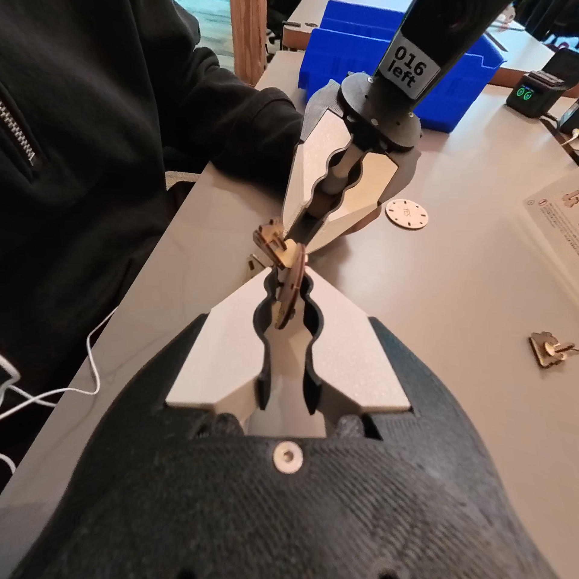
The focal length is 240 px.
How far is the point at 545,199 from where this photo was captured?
0.961 feet

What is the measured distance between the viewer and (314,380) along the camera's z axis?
0.071 meters

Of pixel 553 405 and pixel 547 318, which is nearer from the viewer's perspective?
pixel 553 405

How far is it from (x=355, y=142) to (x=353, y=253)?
108mm

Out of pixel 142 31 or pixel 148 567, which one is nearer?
pixel 148 567

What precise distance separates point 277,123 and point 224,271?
17.4 centimetres

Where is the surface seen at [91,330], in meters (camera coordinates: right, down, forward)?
(-0.161, 0.034, 0.198)

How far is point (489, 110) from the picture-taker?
50.6 cm

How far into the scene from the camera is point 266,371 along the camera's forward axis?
72 millimetres

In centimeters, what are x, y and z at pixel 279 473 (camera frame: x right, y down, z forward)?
(-0.2, 3.6, 4.8)

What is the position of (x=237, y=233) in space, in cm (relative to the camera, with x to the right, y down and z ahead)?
(-5.7, -6.2, 26.7)

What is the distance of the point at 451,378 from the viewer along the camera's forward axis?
20.0 centimetres

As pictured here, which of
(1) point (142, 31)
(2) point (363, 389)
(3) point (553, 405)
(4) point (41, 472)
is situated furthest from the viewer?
(1) point (142, 31)

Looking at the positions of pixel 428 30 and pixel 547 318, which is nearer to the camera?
pixel 428 30

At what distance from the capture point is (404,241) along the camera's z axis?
0.281 m

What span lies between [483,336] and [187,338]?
0.257 metres

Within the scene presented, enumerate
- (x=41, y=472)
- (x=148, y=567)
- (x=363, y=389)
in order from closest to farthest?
(x=148, y=567), (x=363, y=389), (x=41, y=472)

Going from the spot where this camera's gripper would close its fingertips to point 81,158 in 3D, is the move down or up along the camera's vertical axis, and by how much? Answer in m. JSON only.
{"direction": "up", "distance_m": 0.078}

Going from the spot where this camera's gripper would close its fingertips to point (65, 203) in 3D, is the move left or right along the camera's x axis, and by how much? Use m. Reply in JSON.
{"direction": "left", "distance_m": 0.151}

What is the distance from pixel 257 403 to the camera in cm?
7.3

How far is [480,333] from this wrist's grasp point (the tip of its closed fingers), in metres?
0.199

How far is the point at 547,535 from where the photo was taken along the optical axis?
152mm

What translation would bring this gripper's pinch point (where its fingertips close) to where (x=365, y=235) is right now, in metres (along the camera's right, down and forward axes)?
(0.088, -0.048, 0.129)

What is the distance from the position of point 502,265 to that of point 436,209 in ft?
0.330

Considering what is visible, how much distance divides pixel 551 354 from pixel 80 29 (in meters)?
0.438

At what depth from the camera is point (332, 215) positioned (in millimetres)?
148

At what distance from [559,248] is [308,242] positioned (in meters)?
0.323
